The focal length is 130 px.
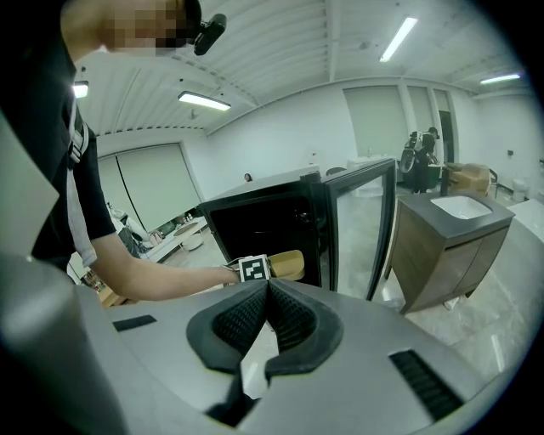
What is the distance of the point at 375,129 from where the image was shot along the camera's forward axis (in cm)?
221.7

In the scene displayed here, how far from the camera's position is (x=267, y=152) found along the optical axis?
3.296 m

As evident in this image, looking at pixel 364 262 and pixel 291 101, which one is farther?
pixel 291 101

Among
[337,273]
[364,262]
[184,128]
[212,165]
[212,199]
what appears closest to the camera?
[337,273]

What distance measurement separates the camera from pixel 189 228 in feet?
8.856

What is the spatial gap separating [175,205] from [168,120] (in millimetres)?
2170

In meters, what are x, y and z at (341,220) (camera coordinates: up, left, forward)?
(-0.010, -0.149, 0.253)

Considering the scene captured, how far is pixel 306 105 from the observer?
8.251ft

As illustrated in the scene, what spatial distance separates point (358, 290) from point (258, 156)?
3.610 m

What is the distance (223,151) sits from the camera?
11.967 ft

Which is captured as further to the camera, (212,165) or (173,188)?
(212,165)

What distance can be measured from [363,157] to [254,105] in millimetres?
3005

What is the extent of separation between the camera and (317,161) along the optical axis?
2985mm

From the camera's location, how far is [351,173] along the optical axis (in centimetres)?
22.7

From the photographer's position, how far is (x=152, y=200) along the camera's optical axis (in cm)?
241.4

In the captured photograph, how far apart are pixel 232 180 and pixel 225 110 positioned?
2077 mm

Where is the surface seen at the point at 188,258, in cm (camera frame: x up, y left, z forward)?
(-85.8, 165.0, 223.3)
